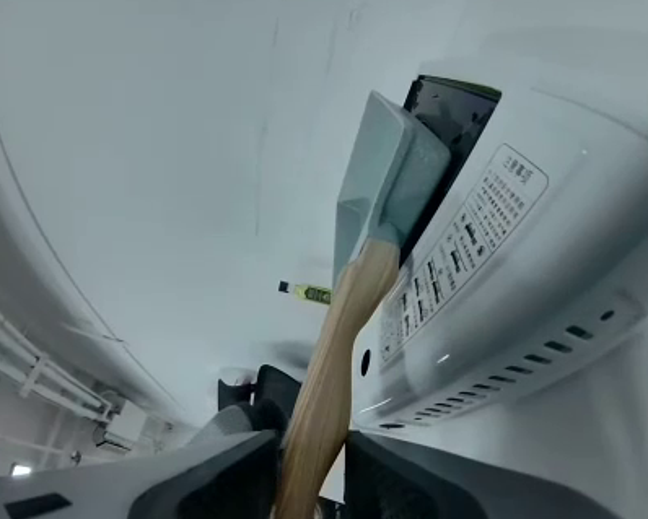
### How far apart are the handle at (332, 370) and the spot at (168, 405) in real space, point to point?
about 3932 mm

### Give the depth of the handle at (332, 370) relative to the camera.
about 109 mm

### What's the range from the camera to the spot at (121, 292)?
about 995 mm

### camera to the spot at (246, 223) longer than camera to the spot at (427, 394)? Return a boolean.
true

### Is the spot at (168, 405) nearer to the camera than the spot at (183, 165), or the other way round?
the spot at (183, 165)

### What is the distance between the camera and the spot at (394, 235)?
about 168 mm

